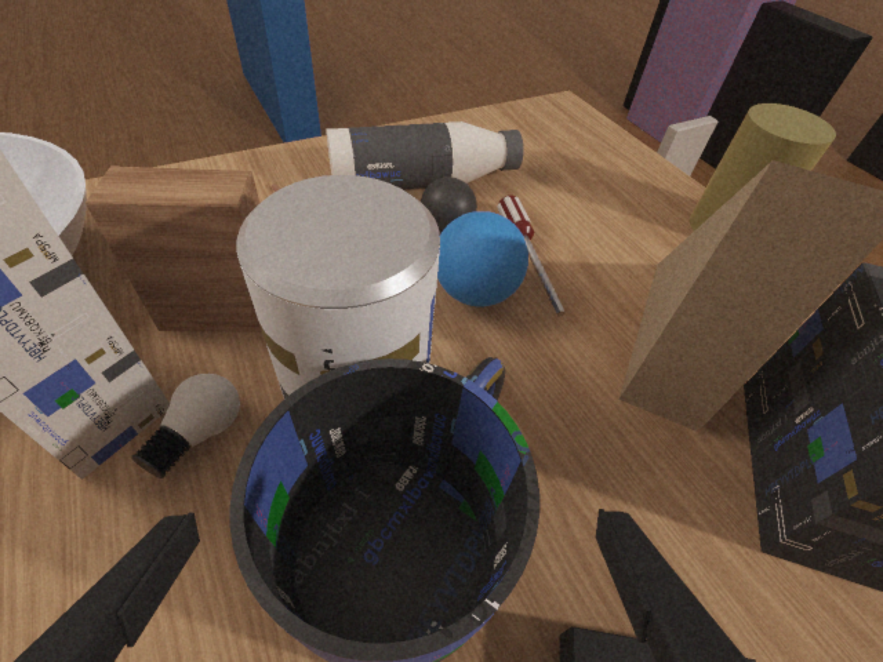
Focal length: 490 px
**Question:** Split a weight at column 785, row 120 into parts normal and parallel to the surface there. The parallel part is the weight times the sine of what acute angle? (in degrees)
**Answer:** 0°.

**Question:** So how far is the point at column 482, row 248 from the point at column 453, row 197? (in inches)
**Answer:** 2.8 inches.

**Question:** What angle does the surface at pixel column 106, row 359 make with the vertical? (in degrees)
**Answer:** 0°.

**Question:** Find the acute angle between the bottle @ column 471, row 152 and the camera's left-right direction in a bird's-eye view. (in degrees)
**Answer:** 14°.

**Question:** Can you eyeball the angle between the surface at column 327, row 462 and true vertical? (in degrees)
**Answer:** 3°.

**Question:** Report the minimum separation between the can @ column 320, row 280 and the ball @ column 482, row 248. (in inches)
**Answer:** 1.5 inches.

